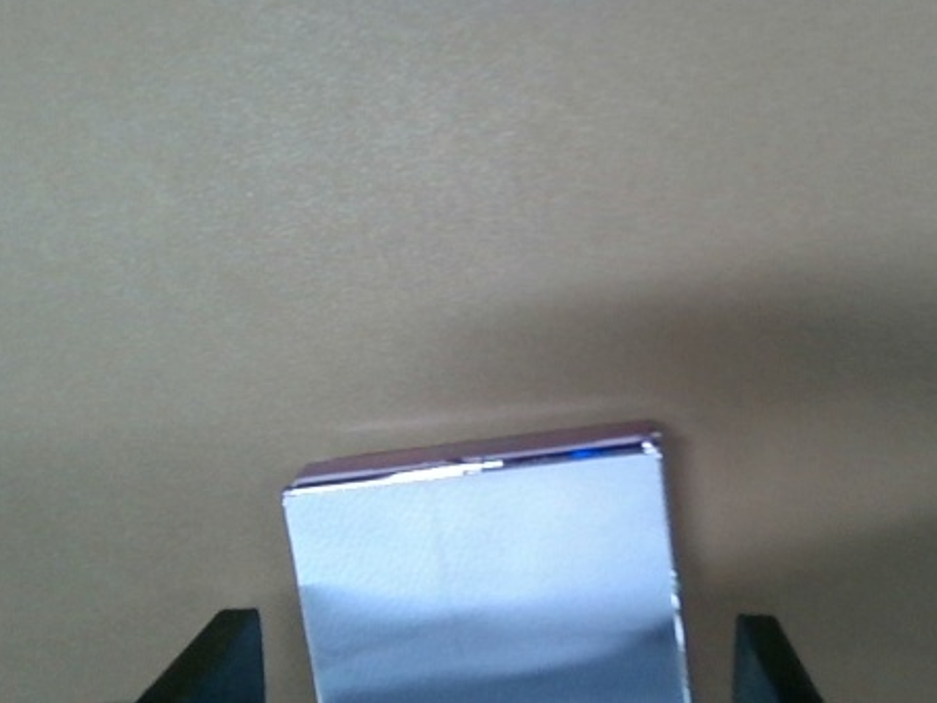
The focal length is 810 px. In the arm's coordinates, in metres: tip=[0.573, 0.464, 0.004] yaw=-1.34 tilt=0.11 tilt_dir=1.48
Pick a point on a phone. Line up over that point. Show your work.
Phone: pixel (489, 652)
Where the gripper would land: (507, 635)
Error right in the image ≈ -0.002 m
Error up in the image ≈ 0.000 m
Image right, in the arm's axes = (cos(yaw), sin(yaw)) = (cos(-1.34), sin(-1.34)) = (0.229, -0.973)
Image up, in the arm's axes = (-sin(yaw), cos(yaw)) = (0.973, 0.229)
Move = error right × image right + error up × image up = -0.002 × (0.229, -0.973) + 0.000 × (0.973, 0.229) = (0.000, 0.002) m
New position = tip + move = (0.573, 0.464) + (0.000, 0.002) = (0.573, 0.466) m
Distance to move = √(0.000² + 0.002²) = 0.002 m
Already lined up (within 0.02 m)? 0.002 < 0.02, so yes
